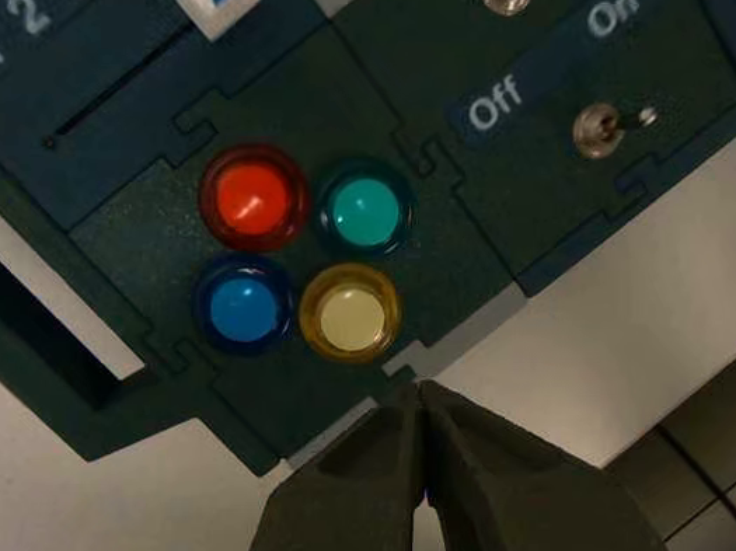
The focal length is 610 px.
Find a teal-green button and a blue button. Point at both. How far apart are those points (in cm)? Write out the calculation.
Teal-green button: pixel (366, 208), depth ≈ 18.2 cm
Blue button: pixel (243, 309), depth ≈ 18.5 cm
Gap across the image ≈ 4.8 cm
Depth gap = 18.5 − 18.2 = 0.3 cm
Straight-line distance = √(gap across the image² + depth gap²) = √(4.8² + 0.3²) = 4.8 cm
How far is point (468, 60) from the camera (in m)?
0.18
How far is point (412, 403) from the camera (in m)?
0.12
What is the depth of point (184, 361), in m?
0.19
